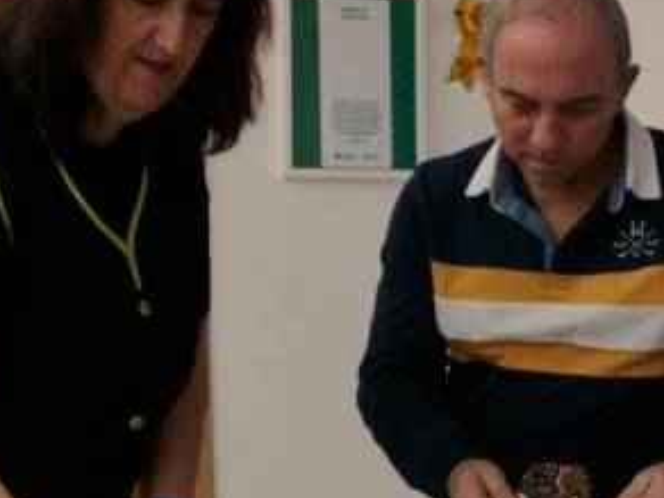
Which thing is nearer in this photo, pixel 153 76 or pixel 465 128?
pixel 153 76

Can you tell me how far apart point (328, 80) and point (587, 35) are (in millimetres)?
1781

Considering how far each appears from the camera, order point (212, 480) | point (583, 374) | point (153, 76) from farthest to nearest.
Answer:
point (212, 480)
point (583, 374)
point (153, 76)

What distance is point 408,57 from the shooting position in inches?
133

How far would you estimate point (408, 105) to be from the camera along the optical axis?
3.39 meters

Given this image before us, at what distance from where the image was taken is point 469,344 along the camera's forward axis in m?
1.67

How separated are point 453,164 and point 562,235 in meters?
0.18

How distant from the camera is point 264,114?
334 cm

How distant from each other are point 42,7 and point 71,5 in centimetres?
3

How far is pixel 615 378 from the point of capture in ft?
5.21

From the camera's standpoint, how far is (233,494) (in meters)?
3.30

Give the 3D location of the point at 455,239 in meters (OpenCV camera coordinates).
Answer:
(0.15, -0.01, 1.70)

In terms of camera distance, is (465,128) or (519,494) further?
(465,128)

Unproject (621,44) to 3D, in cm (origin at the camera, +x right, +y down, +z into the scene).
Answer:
(34, -24, 164)

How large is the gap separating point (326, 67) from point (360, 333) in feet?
2.11

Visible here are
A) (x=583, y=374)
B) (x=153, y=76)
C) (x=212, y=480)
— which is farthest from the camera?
(x=212, y=480)

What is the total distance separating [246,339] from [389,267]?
63.7 inches

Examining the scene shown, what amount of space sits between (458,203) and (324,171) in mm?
1637

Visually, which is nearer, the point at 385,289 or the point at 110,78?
the point at 110,78

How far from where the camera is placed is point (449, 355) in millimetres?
1738

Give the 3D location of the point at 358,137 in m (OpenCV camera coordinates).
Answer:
(0.06, -0.27, 3.37)

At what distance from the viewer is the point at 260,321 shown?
10.9 ft

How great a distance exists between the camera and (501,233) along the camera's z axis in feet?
5.49
